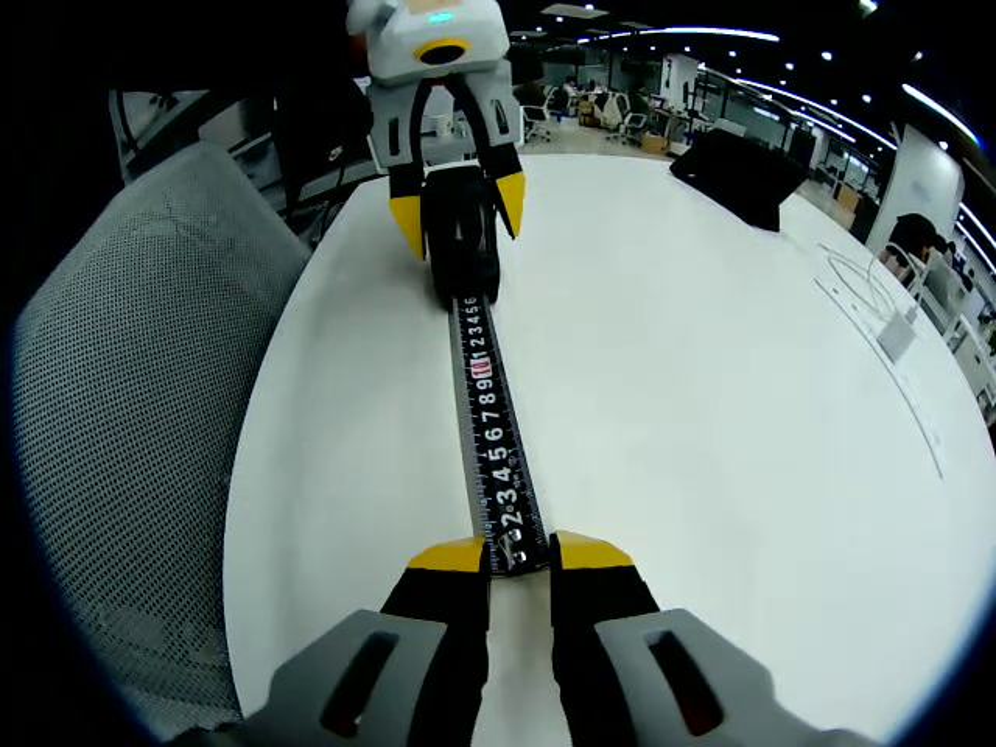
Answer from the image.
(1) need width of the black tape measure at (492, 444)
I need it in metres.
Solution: About 0.025 m, judging by the image.
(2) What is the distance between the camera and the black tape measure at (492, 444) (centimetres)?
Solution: The black tape measure at (492, 444) sits about 14.7 cm away.
